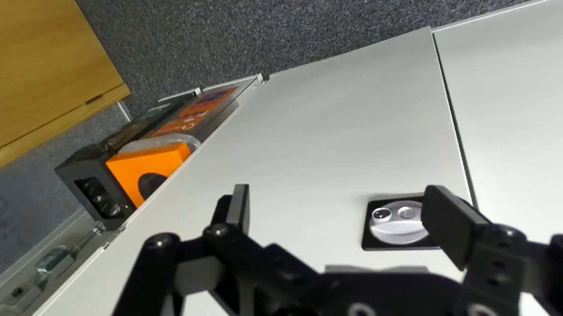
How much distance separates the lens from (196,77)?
154.8 cm

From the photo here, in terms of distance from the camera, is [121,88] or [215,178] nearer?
[215,178]

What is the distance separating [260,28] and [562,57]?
3.235ft

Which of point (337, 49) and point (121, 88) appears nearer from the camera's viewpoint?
point (337, 49)

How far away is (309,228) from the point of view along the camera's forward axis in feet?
1.517

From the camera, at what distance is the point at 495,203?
1.294 ft

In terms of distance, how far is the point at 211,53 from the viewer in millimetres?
1449

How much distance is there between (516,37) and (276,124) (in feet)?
2.104

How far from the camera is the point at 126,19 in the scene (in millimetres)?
1494

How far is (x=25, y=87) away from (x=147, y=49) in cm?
53.9

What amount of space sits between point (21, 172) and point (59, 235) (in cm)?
39.7

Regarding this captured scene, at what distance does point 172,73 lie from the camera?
62.29 inches

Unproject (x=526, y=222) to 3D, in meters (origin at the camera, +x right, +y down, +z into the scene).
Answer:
(0.269, 0.071, 0.359)

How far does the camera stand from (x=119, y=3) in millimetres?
1462

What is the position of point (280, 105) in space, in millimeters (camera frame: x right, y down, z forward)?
(-5, -168, 1011)

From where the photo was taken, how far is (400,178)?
0.483 m

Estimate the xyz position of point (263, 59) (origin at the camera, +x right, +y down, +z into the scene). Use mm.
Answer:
(-78, -433, 1384)

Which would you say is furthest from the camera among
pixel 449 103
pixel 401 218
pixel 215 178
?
pixel 215 178

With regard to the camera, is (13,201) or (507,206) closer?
(507,206)

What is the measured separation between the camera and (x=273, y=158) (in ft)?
2.317

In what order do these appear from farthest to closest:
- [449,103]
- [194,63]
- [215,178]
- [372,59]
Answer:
[194,63] > [372,59] > [215,178] > [449,103]

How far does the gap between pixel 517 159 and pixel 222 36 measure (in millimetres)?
1232

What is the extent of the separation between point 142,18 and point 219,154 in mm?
1010
